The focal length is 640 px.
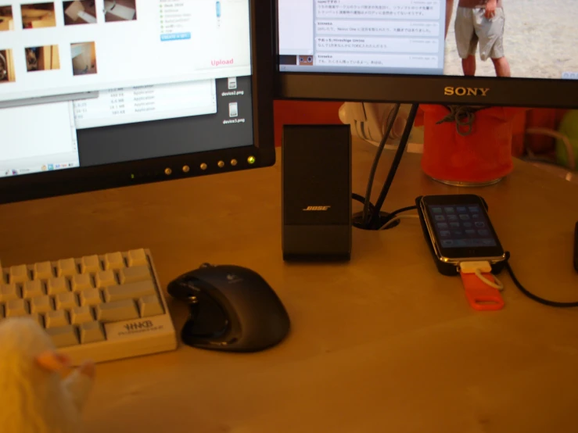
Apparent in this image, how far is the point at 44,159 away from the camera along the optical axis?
0.58 m

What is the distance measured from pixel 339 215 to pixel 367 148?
0.37m

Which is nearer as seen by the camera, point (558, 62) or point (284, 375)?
point (284, 375)

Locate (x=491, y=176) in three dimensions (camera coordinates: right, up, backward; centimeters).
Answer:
(27, 5, -85)

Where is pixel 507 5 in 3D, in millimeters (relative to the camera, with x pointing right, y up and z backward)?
(220, 214, -642)

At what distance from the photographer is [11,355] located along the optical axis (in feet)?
1.16

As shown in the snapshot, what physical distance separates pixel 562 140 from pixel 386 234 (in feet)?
2.86

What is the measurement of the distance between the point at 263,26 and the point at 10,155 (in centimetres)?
26

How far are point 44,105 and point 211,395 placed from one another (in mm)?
297

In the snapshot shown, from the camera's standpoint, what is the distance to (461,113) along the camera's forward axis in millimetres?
825

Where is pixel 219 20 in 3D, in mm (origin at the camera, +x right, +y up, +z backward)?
(-66, 186, -603)

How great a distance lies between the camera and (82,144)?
0.60 meters

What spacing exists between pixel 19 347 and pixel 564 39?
0.58 meters

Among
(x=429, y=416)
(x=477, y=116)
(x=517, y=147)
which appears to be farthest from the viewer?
(x=517, y=147)

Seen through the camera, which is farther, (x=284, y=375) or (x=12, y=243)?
(x=12, y=243)

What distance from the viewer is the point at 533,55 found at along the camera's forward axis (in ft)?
2.15

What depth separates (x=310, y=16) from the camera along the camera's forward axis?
2.21 ft

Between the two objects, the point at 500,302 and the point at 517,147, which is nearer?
the point at 500,302

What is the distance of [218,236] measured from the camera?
2.37 feet

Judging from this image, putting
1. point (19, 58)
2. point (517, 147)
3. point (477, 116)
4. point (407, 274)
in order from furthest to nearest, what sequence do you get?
point (517, 147) → point (477, 116) → point (407, 274) → point (19, 58)

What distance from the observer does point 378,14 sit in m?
0.66

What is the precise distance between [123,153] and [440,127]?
434mm

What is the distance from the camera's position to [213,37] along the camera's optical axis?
0.61 meters
